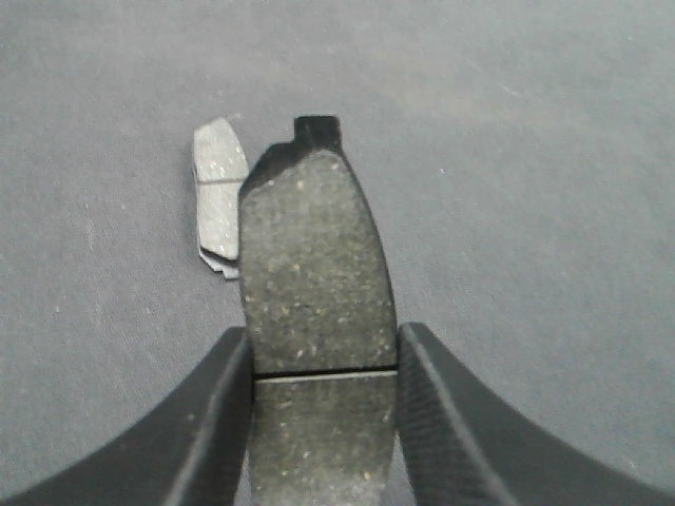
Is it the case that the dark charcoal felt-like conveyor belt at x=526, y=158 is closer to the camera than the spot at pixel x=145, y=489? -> no
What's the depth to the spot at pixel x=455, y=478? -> 7.6 centimetres
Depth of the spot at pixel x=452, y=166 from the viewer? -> 37.7 centimetres
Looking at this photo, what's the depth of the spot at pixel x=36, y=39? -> 37.7 centimetres
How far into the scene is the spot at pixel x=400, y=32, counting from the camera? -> 43.2 centimetres
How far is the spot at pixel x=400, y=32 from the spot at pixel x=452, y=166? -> 13.3 centimetres
